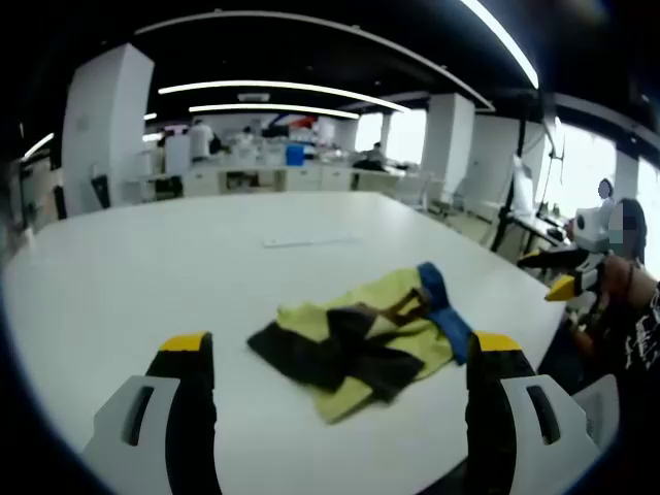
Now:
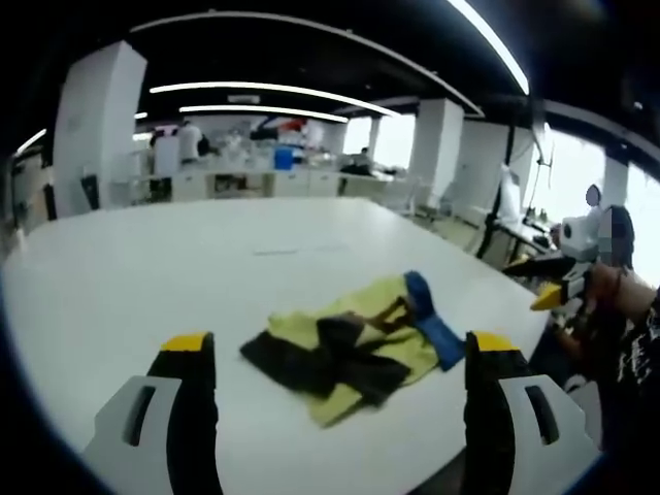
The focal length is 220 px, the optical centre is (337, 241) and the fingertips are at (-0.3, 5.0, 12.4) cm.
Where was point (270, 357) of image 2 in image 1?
[278, 349]
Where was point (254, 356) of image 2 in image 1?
[261, 348]
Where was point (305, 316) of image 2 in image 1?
[315, 307]
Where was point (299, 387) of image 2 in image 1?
[306, 380]
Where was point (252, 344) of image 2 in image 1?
[259, 336]
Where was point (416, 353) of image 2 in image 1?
[430, 346]
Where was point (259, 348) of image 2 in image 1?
[266, 339]
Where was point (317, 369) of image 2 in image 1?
[325, 362]
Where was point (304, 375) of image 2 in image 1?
[311, 369]
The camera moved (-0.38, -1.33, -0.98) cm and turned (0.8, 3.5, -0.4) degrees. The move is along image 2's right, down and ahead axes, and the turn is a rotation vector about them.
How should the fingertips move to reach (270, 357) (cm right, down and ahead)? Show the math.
Match in image 1: (278, 349)
Lens distortion: too large to triangulate
Depth: about 25.5 cm
Right of the camera: about -8.9 cm
Down from the camera: about 15.4 cm
Offset = (right, down, depth) - fingertips = (-8.9, 15.4, 25.5) - (-0.3, 5.0, 12.4) = (-8.6, 10.4, 13.1) cm
Would the fingertips close on that exact spot? no
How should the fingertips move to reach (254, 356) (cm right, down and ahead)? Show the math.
Match in image 1: (261, 348)
Lens distortion: too large to triangulate
Depth: about 25.4 cm
Right of the camera: about -11.3 cm
Down from the camera: about 15.6 cm
Offset = (right, down, depth) - fingertips = (-11.3, 15.6, 25.4) - (-0.3, 5.0, 12.4) = (-11.0, 10.6, 13.0) cm
Would the fingertips close on that exact spot? no
